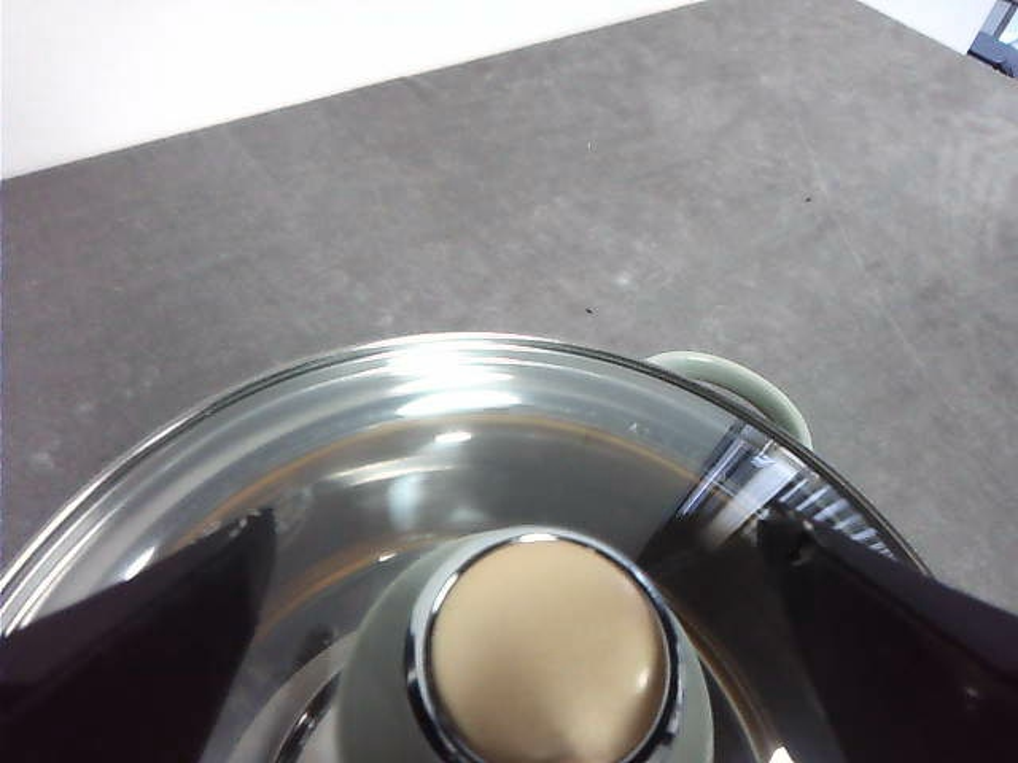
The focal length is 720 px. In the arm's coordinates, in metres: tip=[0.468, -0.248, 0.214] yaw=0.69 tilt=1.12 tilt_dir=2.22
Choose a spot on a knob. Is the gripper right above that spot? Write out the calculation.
Knob: pixel (549, 655)
Going straight down, the gripper lands at: (520, 528)
Error right in the image ~ 0.005 m
Error up in the image ~ -0.024 m
Image right, in the arm's axes = (cos(yaw), sin(yaw)) = (cos(0.69), sin(0.69)) = (0.771, 0.637)
Image up, in the arm's axes = (-sin(yaw), cos(yaw)) = (-0.637, 0.771)
Move = error right * image right + error up * image up = 0.005 * (0.771, 0.637) + (-0.024) * (-0.637, 0.771) = (0.019, -0.015) m
Target = tip + move = (0.468, -0.248) + (0.019, -0.015) = (0.487, -0.263) m
Distance to move = sqrt(0.019**2 + (-0.015)**2) = 0.024 m
Lined up (within 0.02 m)? 0.024 >= 0.02, so no
